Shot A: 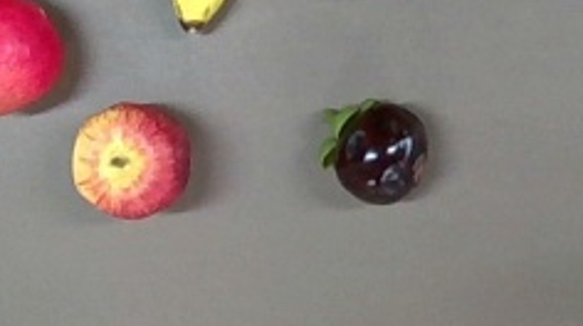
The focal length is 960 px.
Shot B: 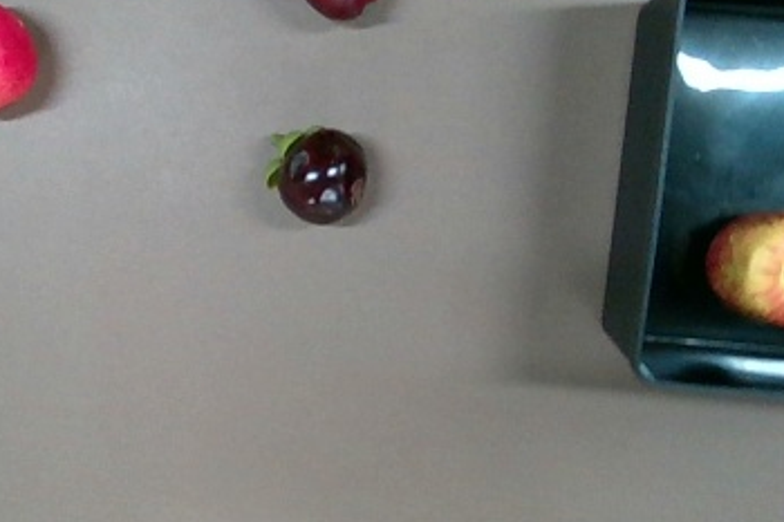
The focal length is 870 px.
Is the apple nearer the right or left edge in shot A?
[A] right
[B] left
B

